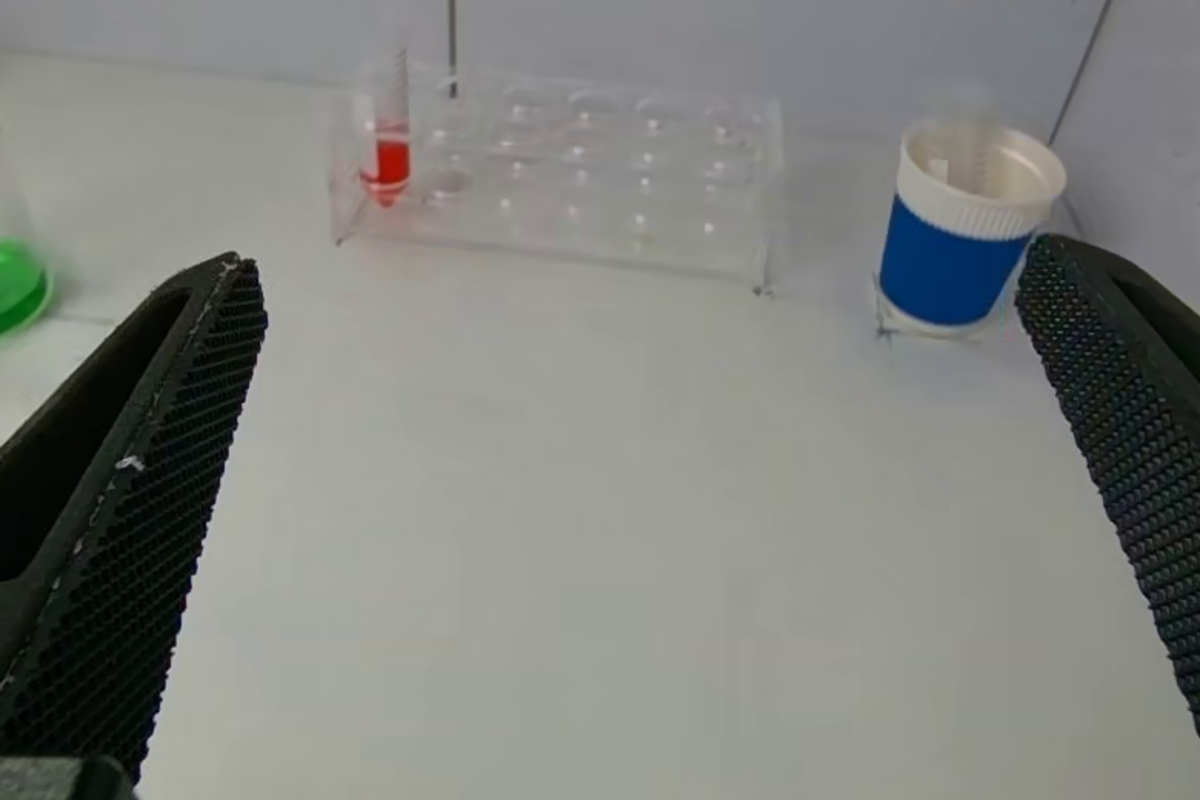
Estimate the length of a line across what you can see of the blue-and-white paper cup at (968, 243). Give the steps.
Actual size ≈ 10.6 cm
Edges: (953, 334), (990, 124)
Apparent size = √((990 - 953)² + (334 - 124)²) = 213 px
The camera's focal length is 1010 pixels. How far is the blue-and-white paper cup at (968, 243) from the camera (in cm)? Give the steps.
Depth = focal length · actual size / apparent size = 1010 · 10.6 / 213 = 50.3 cm
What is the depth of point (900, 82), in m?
0.64
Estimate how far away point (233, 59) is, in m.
0.69
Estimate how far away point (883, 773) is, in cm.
33.5
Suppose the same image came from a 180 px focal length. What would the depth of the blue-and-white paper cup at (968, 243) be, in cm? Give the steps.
Depth = focal length · actual size / apparent size = 180 · 10.6 / 213 = 9.0 cm
